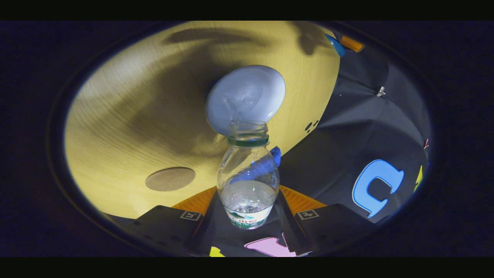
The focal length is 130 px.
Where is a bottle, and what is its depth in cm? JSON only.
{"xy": [247, 185], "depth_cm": 10.6}
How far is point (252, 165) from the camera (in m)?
0.104
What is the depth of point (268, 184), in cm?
10.9
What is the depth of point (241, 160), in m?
0.104
